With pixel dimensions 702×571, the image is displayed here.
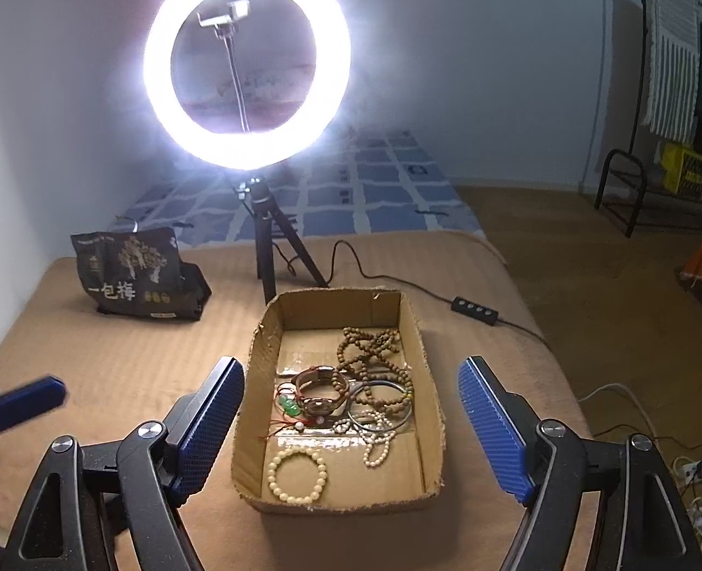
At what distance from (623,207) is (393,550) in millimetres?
2151

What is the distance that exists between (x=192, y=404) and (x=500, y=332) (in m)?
0.431

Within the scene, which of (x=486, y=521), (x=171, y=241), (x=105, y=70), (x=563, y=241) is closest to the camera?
(x=486, y=521)

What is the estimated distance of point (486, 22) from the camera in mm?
1162

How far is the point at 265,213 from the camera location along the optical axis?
42.2 cm

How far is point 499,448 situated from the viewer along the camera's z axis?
0.268ft

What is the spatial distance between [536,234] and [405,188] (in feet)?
2.590

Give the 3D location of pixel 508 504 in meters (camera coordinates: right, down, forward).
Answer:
(0.151, 0.213, 0.249)

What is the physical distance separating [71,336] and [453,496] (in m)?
0.612

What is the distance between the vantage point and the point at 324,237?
2.168ft

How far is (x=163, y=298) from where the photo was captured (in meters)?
0.443

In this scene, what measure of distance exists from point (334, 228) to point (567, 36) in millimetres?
1728

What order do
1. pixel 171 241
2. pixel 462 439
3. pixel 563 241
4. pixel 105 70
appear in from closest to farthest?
pixel 462 439, pixel 171 241, pixel 105 70, pixel 563 241

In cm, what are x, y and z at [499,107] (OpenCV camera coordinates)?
(77.0, -90.9, 145.0)

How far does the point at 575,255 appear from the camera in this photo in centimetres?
117.3

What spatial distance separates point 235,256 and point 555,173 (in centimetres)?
187.0

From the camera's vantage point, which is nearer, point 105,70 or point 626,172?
point 105,70

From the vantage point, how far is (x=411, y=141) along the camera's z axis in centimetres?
129.7

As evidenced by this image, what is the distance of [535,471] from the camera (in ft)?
0.216

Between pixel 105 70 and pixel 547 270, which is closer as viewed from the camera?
pixel 105 70

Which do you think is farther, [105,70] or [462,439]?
[105,70]

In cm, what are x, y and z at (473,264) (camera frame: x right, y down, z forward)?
(21.5, -3.5, 56.7)

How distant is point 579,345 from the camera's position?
804mm
